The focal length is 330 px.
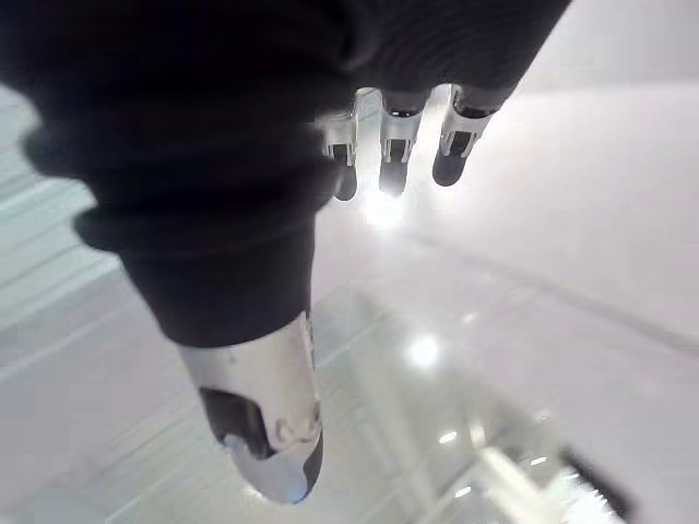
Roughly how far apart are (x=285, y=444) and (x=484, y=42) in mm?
95

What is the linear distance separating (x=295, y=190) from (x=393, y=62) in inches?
1.24

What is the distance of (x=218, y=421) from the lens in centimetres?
7.5

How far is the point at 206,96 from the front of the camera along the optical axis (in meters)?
0.049

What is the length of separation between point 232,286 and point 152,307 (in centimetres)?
1.6

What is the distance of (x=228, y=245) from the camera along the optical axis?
2.49 inches

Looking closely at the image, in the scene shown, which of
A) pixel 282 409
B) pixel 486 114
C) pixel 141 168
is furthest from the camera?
pixel 486 114

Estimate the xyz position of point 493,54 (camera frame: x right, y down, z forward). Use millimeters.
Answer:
(30, -45, 66)

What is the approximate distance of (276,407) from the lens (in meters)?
0.074

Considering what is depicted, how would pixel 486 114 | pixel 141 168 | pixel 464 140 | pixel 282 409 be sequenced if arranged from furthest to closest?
1. pixel 464 140
2. pixel 486 114
3. pixel 282 409
4. pixel 141 168

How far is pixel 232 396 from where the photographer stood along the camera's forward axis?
0.234 ft

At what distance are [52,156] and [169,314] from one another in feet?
0.109

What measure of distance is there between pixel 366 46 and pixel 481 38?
0.89 inches

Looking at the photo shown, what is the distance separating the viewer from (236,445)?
7.6cm

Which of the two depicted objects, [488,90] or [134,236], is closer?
[134,236]

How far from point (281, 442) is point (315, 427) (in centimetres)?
1.4

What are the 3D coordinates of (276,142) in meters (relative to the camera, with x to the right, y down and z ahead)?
(-0.012, -0.025, 0.061)

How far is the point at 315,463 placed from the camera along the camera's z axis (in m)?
0.090

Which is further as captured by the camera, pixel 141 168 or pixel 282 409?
pixel 282 409

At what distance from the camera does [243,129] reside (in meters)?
0.055

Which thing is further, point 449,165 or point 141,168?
point 449,165

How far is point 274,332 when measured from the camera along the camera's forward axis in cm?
7.4

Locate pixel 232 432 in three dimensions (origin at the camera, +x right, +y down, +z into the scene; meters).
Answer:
(-0.025, 0.036, 0.074)
